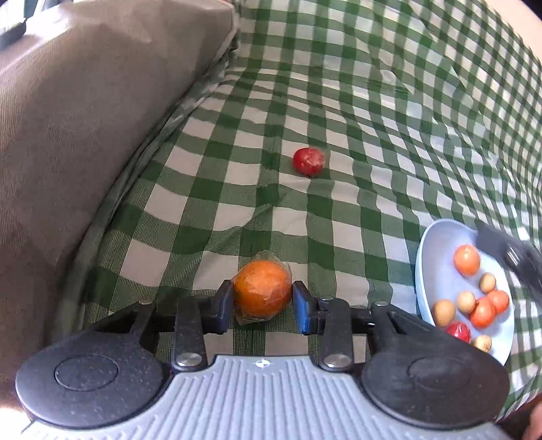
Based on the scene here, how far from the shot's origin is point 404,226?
26.8cm

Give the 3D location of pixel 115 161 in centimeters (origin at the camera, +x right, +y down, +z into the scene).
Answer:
(-12.5, -5.4, 18.0)

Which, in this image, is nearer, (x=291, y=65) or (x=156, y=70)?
(x=156, y=70)

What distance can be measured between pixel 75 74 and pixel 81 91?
0.013 meters

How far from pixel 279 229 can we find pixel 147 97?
172 millimetres

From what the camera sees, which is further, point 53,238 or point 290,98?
point 290,98

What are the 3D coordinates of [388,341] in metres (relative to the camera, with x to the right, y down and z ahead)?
(0.039, 0.036, 0.066)

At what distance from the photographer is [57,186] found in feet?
0.395

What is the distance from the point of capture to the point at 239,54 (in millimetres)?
421

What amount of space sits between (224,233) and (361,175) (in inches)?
7.66

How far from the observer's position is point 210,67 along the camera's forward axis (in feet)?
1.159

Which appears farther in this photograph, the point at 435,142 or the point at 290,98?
the point at 435,142

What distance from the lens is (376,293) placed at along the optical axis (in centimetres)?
20.8

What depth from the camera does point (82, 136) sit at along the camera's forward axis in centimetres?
13.0

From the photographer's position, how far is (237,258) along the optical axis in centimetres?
19.7

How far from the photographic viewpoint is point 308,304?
0.109 metres

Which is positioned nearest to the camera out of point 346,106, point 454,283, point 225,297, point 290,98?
point 225,297

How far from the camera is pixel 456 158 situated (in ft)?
1.344

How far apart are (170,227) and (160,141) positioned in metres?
0.101

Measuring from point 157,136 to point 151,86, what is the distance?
5.8 centimetres

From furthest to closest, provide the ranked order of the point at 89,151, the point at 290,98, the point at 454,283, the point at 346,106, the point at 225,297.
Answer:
the point at 346,106
the point at 290,98
the point at 454,283
the point at 89,151
the point at 225,297

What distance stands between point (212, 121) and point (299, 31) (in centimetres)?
30.6

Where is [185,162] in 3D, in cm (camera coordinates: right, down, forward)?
(-8.1, -6.5, 24.2)
